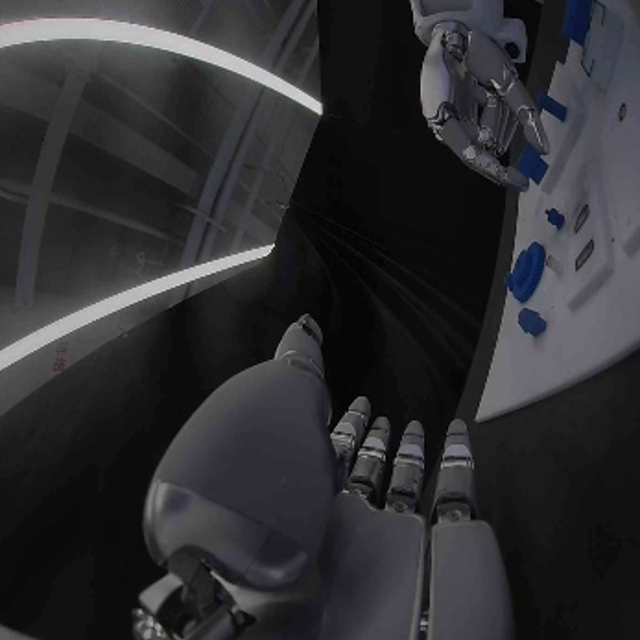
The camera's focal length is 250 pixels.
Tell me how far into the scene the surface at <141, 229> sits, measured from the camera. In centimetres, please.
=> 193.0 centimetres.
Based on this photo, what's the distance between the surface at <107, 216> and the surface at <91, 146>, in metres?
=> 0.519 metres.
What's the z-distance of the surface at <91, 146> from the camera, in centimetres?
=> 122.1 centimetres.
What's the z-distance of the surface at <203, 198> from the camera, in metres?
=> 2.329 metres.
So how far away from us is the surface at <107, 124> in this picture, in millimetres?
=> 1260 millimetres.
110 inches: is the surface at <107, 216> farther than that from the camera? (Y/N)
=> N.
